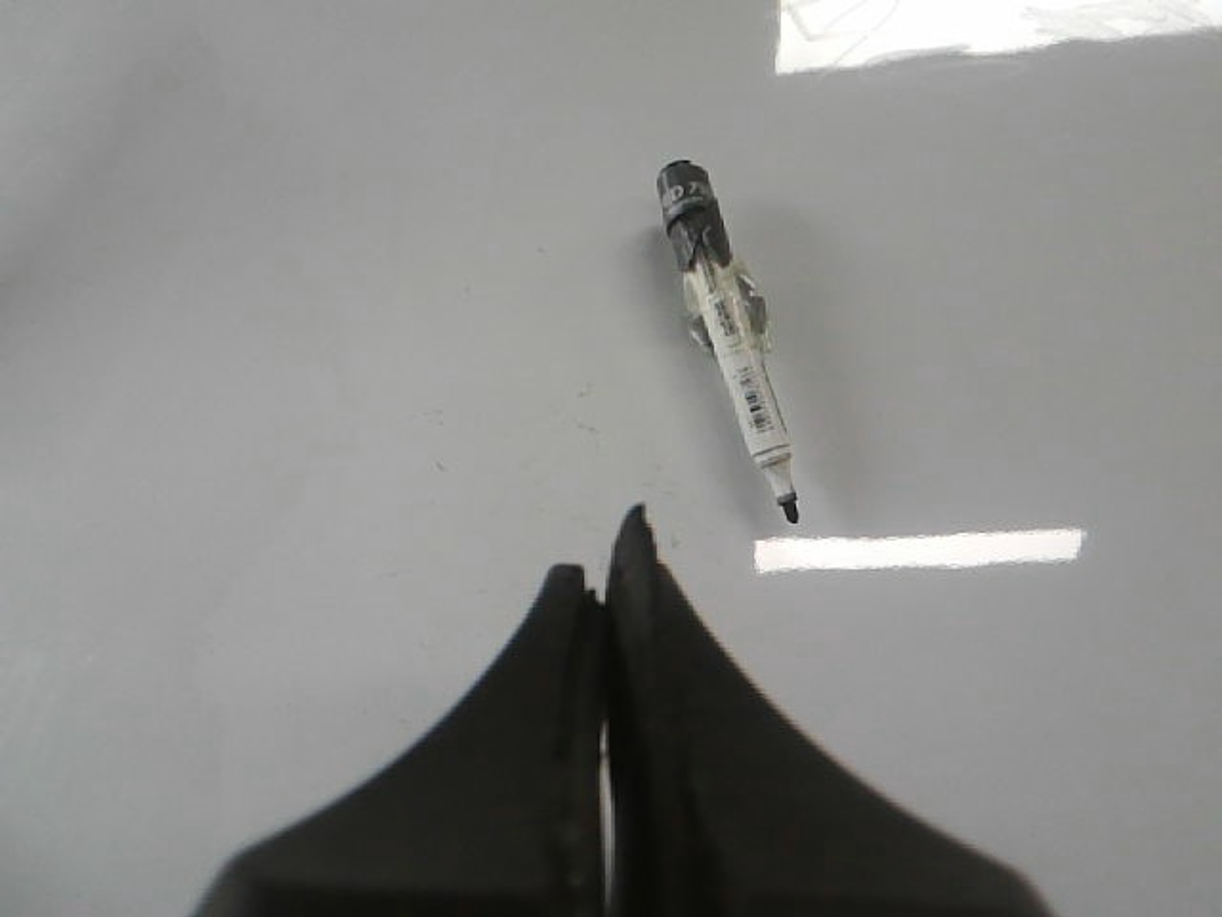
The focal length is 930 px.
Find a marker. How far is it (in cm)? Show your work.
Position in the image: (728, 314)
Edge pixels: (690, 164), (768, 483)
Size in pixels = √((768 − 690)² + (483 − 164)²) = 328 px
Actual size ≈ 11.8 cm
Depth = focal length × actual size / size in pixels = 930 × 11.8 / 328 = 33.5 cm
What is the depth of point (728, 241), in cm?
34.0
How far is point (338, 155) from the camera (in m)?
0.385
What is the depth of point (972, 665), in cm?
32.4
